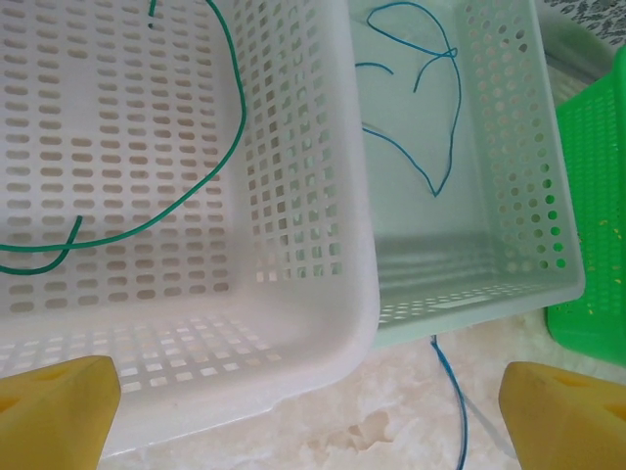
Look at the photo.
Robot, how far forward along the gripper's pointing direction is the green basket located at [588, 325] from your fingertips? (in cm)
23.6 cm
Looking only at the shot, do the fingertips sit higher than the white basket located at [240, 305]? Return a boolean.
False
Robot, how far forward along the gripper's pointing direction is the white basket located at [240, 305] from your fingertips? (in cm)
14.3 cm
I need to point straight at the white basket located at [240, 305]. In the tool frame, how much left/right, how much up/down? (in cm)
4.6 cm left, then 8.2 cm down
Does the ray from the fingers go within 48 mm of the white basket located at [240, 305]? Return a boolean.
False
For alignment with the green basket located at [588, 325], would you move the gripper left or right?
Right
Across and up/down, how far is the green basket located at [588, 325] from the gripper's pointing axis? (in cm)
27.9 cm right, then 17.3 cm down
